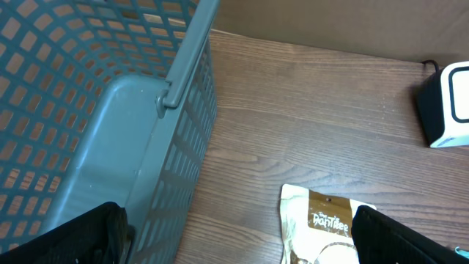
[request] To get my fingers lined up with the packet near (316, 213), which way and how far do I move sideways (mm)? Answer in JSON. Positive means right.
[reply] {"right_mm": 126}
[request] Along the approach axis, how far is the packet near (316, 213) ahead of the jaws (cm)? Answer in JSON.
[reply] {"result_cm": 20.5}
